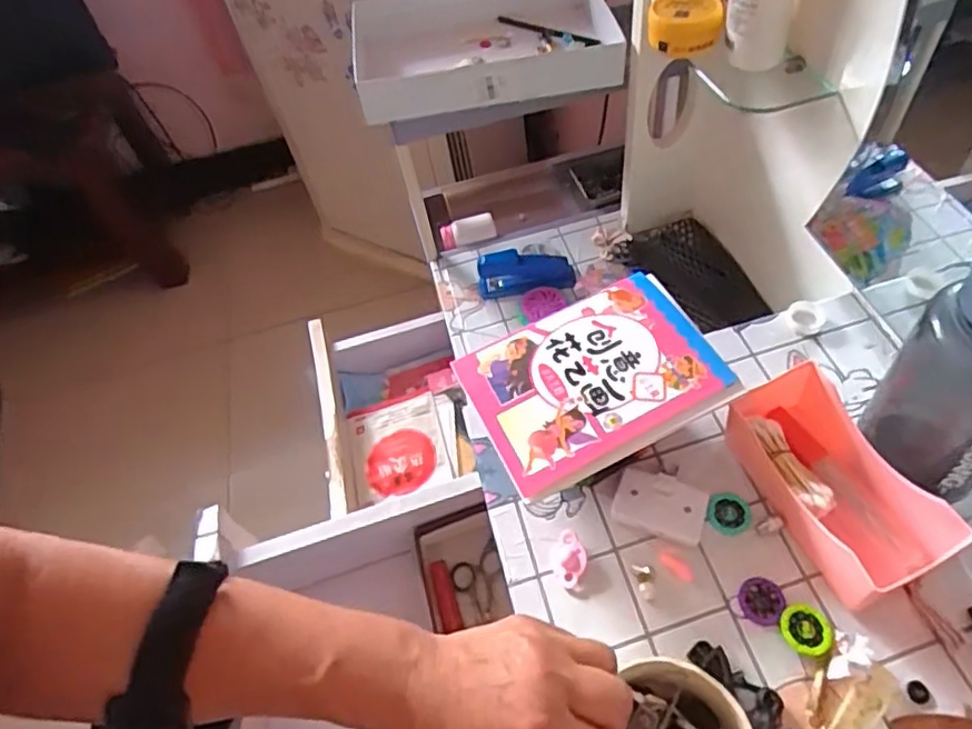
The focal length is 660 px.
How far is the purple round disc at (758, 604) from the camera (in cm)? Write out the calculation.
Endpoints: (736, 601), (787, 601)
Actual size ≈ 3.5 cm
Size in pixels = 787 - 736 = 51 px
Distance from the camera = focal length × actual size / size in pixels = 660 × 3.5 / 51 = 45.3 cm
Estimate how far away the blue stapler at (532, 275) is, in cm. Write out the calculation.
Endpoints: (477, 283), (574, 269)
Actual size ≈ 12.9 cm
Size in pixels = √((574 - 477)² + (283 - 269)²) = 98 px
Distance from the camera = focal length × actual size / size in pixels = 660 × 12.9 / 98 = 86.9 cm
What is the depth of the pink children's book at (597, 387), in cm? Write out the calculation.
Endpoints: (487, 437), (697, 327)
Actual size ≈ 17.9 cm
Size in pixels = √((697 - 487)² + (437 - 327)²) = 237 px
Distance from the camera = focal length × actual size / size in pixels = 660 × 17.9 / 237 = 49.8 cm
